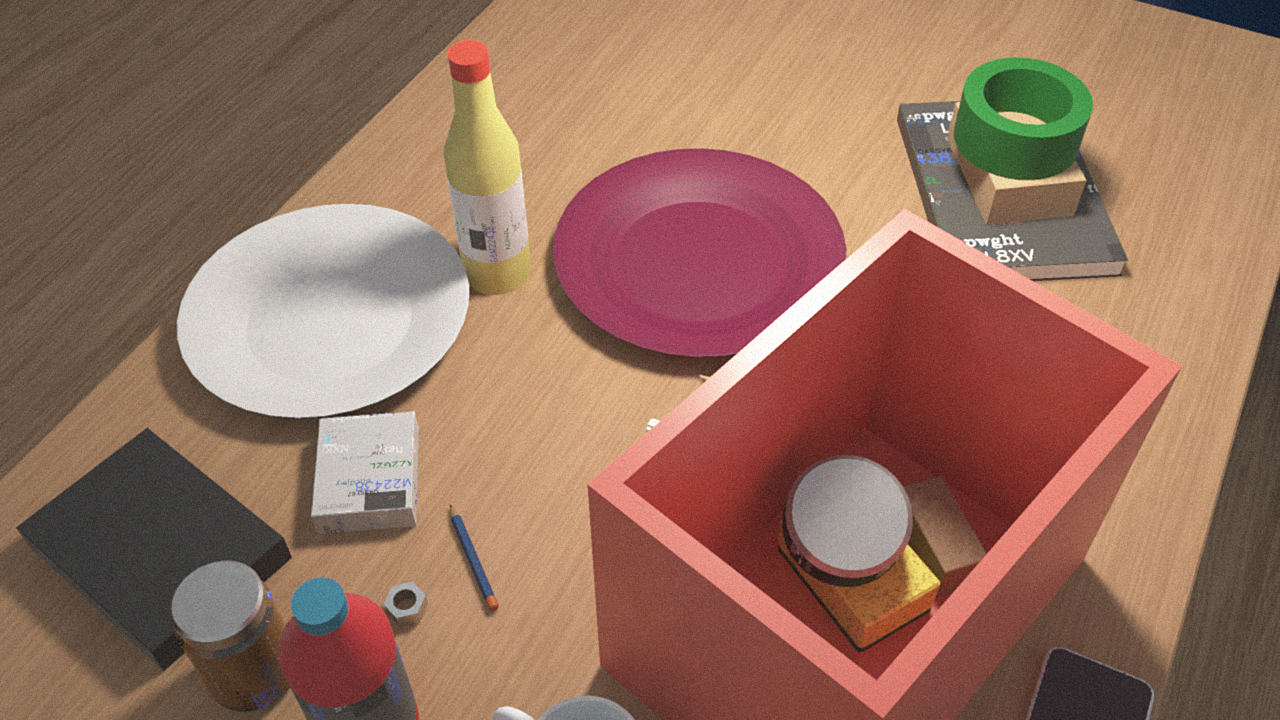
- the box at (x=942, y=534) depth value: 879 millimetres
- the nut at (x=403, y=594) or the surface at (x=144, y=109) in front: The nut at (x=403, y=594)
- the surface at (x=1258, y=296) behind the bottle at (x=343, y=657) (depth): 357 millimetres
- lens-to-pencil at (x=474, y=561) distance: 904 millimetres
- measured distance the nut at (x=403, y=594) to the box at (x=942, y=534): 383 millimetres
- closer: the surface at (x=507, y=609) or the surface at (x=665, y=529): The surface at (x=665, y=529)
